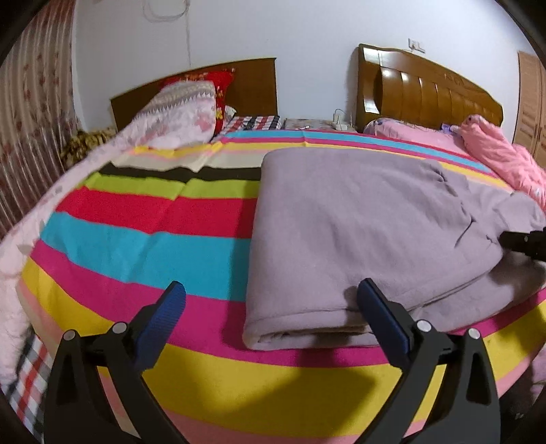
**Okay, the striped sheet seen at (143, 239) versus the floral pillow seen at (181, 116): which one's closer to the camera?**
The striped sheet

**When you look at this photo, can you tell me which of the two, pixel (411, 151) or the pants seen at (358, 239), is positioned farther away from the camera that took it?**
Pixel (411, 151)

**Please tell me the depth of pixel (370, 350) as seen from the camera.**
~102 mm

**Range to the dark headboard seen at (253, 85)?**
~1264 mm

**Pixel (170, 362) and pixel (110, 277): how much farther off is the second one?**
~53 mm

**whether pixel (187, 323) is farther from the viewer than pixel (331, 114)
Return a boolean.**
False

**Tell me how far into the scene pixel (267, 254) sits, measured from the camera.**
~123 mm

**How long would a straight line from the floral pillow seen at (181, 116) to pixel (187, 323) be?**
~1123 mm

